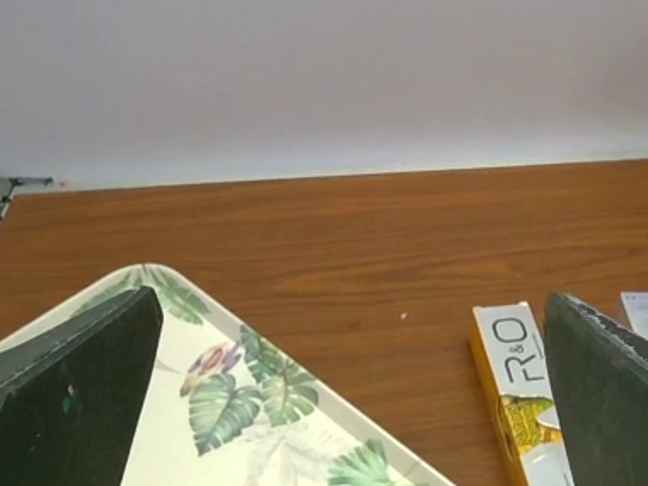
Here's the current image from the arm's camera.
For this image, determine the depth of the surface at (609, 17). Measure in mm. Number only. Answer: 658
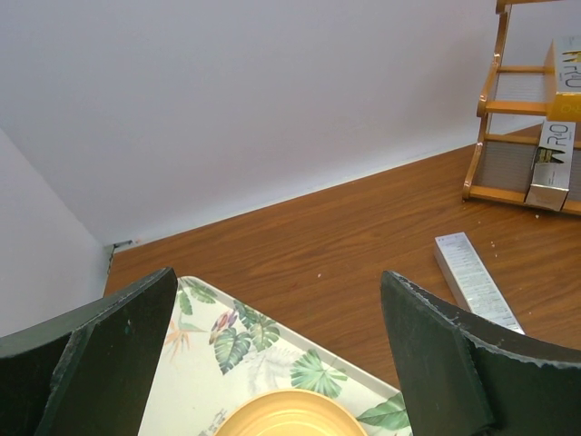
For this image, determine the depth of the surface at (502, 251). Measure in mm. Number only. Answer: 525
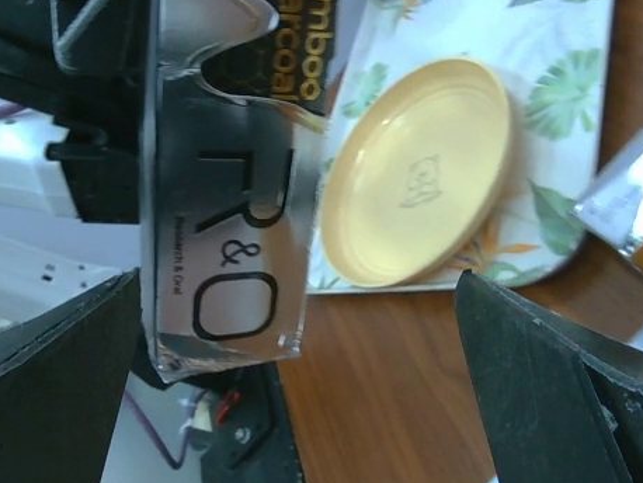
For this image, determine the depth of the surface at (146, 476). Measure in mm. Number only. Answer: 633
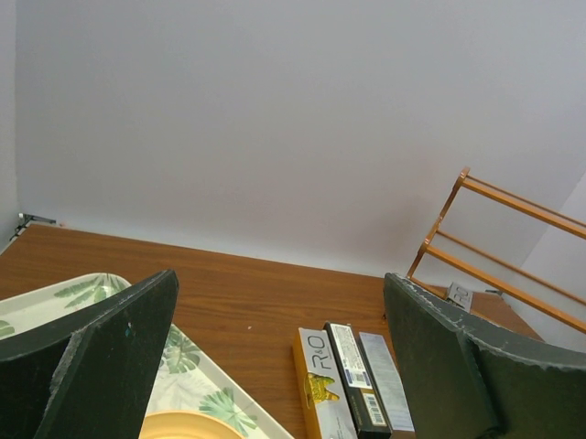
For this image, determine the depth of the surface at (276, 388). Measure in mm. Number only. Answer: 488
